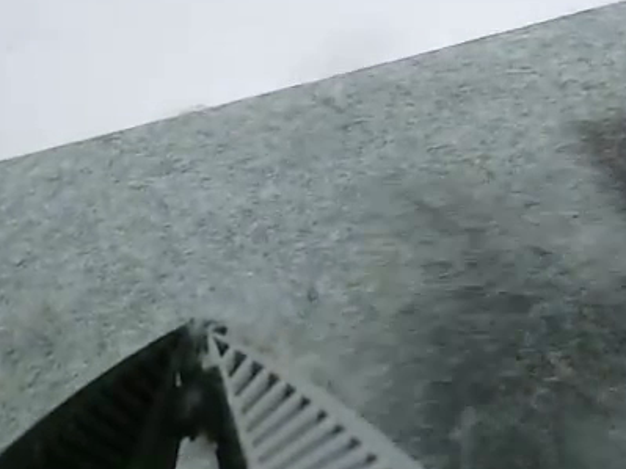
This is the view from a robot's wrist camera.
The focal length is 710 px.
**Is the spot at pixel (593,21) nearer the camera than the spot at pixel (101,7) is?**
nope

**Looking at this photo, is the spot at pixel (109,308) or the spot at pixel (24,44) farther from where the picture was taken?**
the spot at pixel (24,44)

**What's the range from the camera to the spot at pixel (320,104)?**
around 0.439 m

